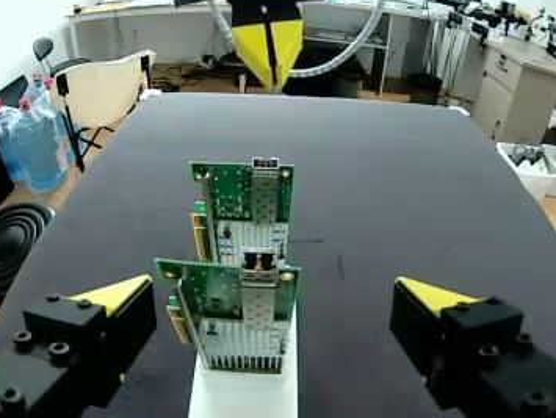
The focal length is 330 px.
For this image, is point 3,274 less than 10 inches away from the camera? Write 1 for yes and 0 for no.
0
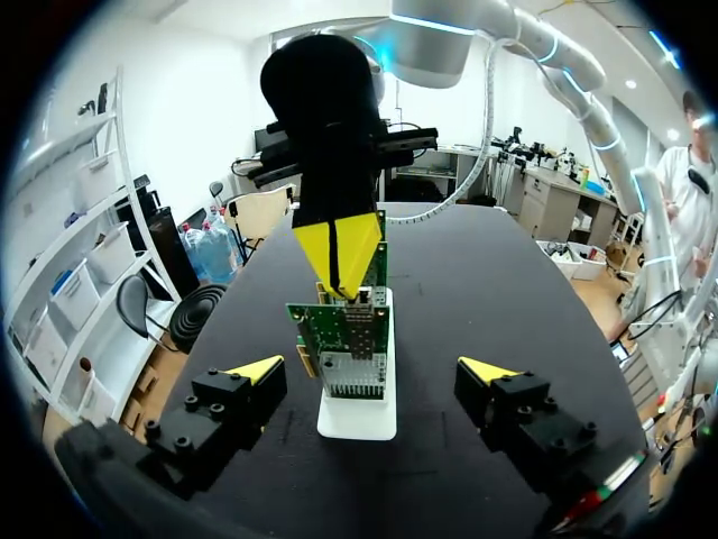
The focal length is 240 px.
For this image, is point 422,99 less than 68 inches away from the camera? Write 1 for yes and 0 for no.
0
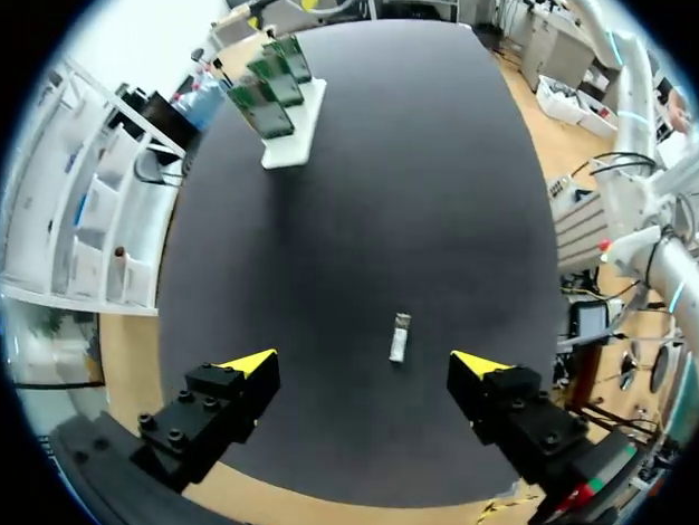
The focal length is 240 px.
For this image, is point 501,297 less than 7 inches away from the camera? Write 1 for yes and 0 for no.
0
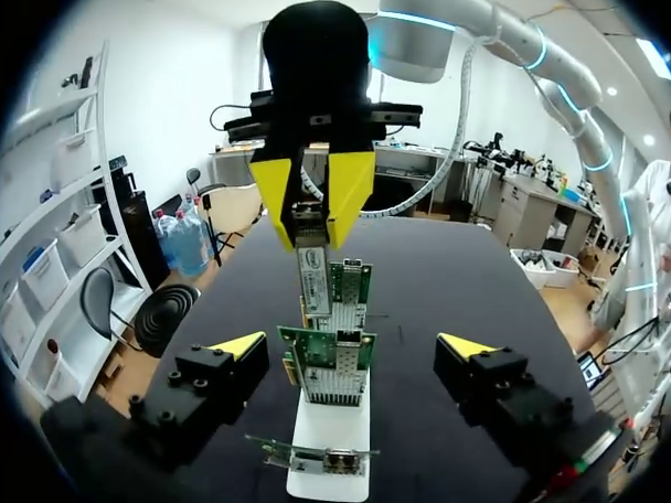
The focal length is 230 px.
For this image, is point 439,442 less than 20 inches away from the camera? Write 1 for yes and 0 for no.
1
